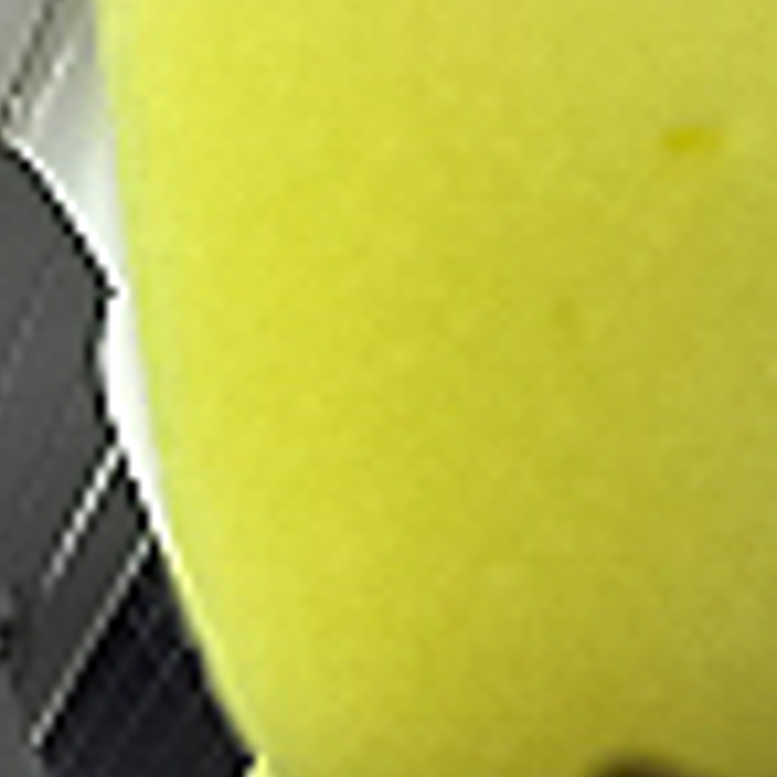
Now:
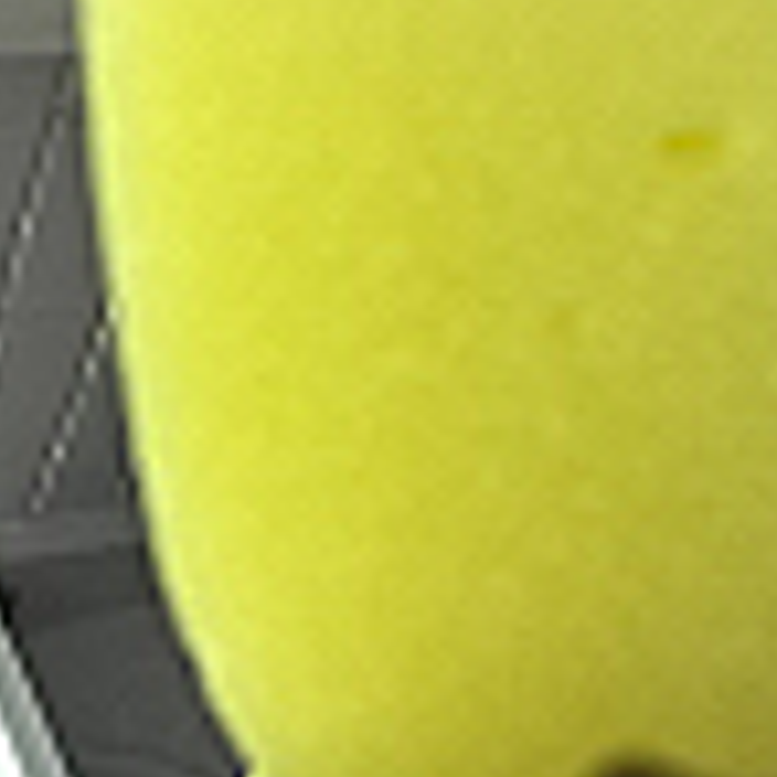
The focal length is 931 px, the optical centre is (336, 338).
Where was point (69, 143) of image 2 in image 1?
out of view
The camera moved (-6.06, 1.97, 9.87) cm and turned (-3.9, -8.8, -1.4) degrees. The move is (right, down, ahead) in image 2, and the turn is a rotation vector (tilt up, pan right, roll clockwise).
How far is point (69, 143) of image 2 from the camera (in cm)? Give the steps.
Same point in image 1: out of view, so can't triangulate
Depth: about 53.2 cm
